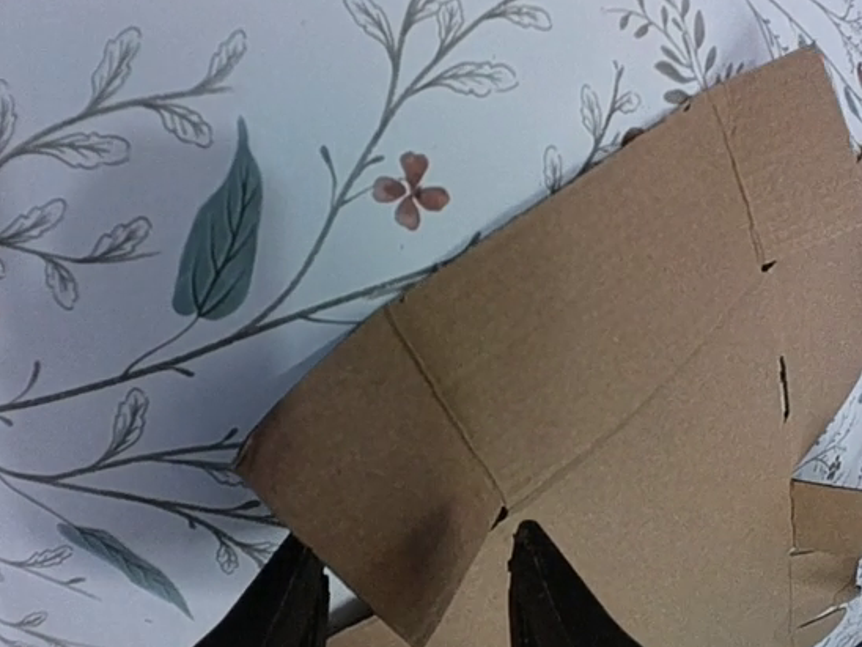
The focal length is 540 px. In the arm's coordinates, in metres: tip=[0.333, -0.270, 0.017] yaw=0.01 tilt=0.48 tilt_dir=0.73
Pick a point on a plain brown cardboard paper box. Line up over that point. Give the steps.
Plain brown cardboard paper box: pixel (618, 375)
Going straight down, the gripper lands at: (404, 527)
Gap right in the picture ≈ 0.057 m
Gap up in the picture ≈ 0.024 m
Picture right, in the arm's axes = (cos(yaw), sin(yaw)) = (cos(0.01), sin(0.01)) = (1.000, 0.010)
Picture up, in the arm's axes = (-sin(yaw), cos(yaw)) = (-0.010, 1.000)
Move = gap right × picture right + gap up × picture up = 0.057 × (1.000, 0.010) + 0.024 × (-0.010, 1.000) = (0.057, 0.025) m
Goal = tip + move = (0.333, -0.270) + (0.057, 0.025) = (0.390, -0.245) m
Distance to move = √(0.057² + 0.025²) = 0.062 m
Lined up already (within 0.02 m)? 0.062 ≥ 0.02, so no
